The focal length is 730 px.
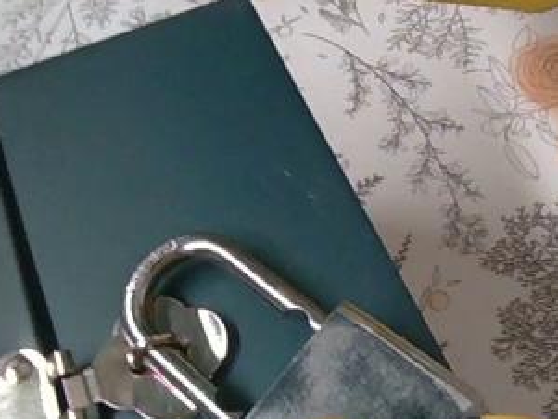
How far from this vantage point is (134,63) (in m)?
0.17

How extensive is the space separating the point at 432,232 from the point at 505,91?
0.07 meters

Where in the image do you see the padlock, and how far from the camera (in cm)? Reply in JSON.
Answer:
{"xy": [356, 399], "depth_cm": 10.7}

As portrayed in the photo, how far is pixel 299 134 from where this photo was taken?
0.487ft

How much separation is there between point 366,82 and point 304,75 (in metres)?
0.03

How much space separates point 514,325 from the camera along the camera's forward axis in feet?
0.81

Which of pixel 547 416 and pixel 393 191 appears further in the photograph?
pixel 393 191

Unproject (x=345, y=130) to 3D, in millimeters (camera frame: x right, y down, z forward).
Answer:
(28, -33, 298)

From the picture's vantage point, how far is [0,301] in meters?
0.14

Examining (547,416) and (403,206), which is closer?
(547,416)

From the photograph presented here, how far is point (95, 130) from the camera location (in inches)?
6.22

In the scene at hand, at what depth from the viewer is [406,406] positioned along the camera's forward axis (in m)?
0.10

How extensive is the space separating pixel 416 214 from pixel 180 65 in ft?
0.45

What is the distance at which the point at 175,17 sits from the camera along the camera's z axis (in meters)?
0.17

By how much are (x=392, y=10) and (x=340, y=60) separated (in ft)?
0.12

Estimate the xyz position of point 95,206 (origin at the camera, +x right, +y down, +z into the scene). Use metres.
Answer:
(-0.035, -0.001, 0.148)

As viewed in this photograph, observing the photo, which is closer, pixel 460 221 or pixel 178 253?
pixel 178 253

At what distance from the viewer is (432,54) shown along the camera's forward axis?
0.31m
